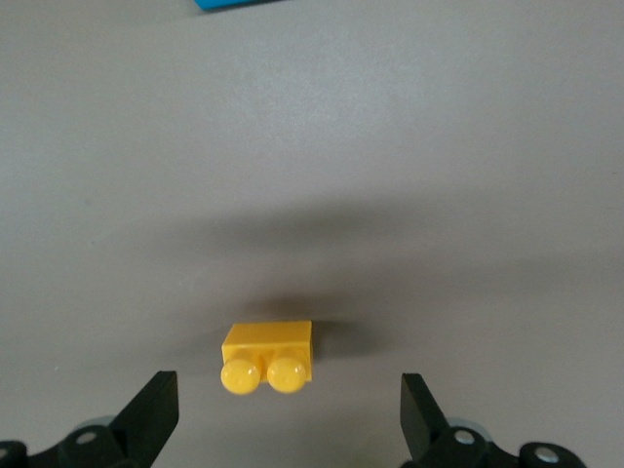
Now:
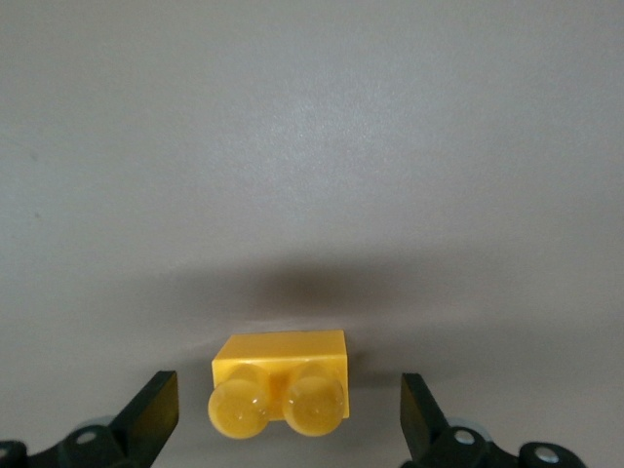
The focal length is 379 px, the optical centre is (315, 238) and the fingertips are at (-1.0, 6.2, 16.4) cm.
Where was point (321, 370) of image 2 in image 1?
[293, 352]
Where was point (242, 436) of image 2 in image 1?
[243, 392]
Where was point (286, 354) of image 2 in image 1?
[271, 340]
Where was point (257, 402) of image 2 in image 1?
[251, 372]
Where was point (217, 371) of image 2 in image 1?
[225, 352]
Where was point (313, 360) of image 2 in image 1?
[288, 345]
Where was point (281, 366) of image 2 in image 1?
[267, 349]
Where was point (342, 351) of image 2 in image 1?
[307, 339]
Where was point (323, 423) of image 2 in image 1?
[291, 385]
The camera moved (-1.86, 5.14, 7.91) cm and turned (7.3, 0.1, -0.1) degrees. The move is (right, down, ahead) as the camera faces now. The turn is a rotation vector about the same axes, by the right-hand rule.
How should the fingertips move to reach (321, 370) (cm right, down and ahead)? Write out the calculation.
Match in image 1: (293, 352)
Lens distortion: small
With the camera's turn undone = (293, 352) rotated by (-7.3, -0.1, 0.1) degrees = (291, 407)
Shift in y = 407 - 370 = 37 px
Pixels from centre = 407 - 238 = 169 px
Depth = (focal length · move down - pixels from centre · move ahead) / shift = (379 · 5.14 - 169 · 7.91) / 37 = (1948.06 - 1336.79) / 37 = 611.27 / 37 = 16.5 cm
Right of the camera = (x - centre x) · depth / focal length = (321 - 315) · 16.5 / 379 = 0.3 cm
Down from the camera = (y - centre y) · depth / focal length = (370 - 238) · 16.5 / 379 = 5.7 cm
Offset = (right, down, depth) - fingertips = (0.3, 5.7, 16.5) - (-1.0, 6.2, 16.4) = (1.3, -0.5, 0.1) cm
If I closed now, would that point be between the fingertips? yes
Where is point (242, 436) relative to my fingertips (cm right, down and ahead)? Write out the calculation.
Match in image 1: (243, 392)
Lens distortion: small
With the camera's turn undone = (243, 392) rotated by (-7.3, -0.1, 0.1) degrees = (237, 452)
Shift in y = 452 - 436 = 16 px
Pixels from centre = 452 - 238 = 214 px
Depth = (focal length · move down - pixels from centre · move ahead) / shift = (379 · 5.14 - 214 · 7.91) / 16 = (1948.06 - 1692.74) / 16 = 255.32 / 16 = 16.0 cm
Right of the camera = (x - centre x) · depth / focal length = (242 - 315) · 16.0 / 379 = -3.1 cm
Down from the camera = (y - centre y) · depth / focal length = (436 - 238) · 16.0 / 379 = 8.4 cm
Offset = (right, down, depth) - fingertips = (-3.1, 8.4, 16.0) - (-1.0, 6.2, 16.4) = (-2.1, 2.2, -0.4) cm
If I closed now, would that point be between the fingertips? no
